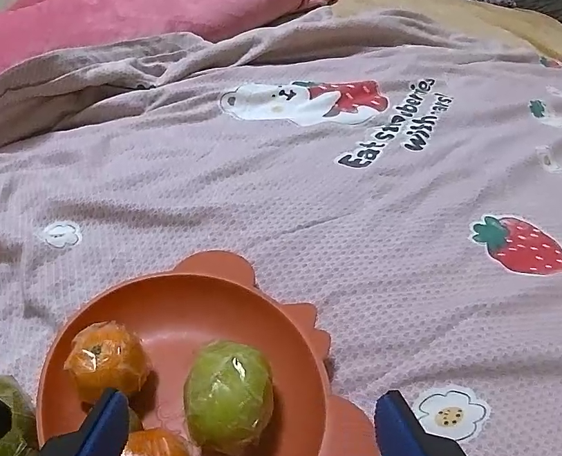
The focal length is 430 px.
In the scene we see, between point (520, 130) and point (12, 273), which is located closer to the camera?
point (12, 273)

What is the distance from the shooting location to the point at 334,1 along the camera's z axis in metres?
1.03

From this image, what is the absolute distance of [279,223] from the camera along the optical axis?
0.27 metres

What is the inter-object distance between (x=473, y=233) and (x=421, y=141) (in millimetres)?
129

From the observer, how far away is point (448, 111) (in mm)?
424

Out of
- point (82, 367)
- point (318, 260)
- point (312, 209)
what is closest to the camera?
point (82, 367)

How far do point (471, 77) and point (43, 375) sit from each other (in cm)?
58.8

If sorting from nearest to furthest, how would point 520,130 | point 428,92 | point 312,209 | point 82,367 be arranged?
1. point 82,367
2. point 312,209
3. point 520,130
4. point 428,92

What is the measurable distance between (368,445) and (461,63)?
58.3 centimetres

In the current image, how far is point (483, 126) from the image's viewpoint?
39.6 cm

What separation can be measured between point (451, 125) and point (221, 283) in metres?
0.30

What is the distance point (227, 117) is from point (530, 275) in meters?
0.30

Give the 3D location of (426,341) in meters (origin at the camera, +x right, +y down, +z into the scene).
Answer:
(0.074, 0.055, 0.200)

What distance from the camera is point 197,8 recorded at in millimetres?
589

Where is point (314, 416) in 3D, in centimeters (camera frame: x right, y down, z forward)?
(1.5, 7.8, 16.4)

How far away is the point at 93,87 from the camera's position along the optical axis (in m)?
0.44

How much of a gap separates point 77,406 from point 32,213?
0.552 ft

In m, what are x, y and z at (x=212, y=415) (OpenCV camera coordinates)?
(-0.026, 0.073, 0.153)

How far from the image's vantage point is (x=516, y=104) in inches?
17.81

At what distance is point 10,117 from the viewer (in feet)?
1.24

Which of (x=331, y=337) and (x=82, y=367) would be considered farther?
(x=331, y=337)

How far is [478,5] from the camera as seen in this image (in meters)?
1.18

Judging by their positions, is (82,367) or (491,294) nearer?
(82,367)
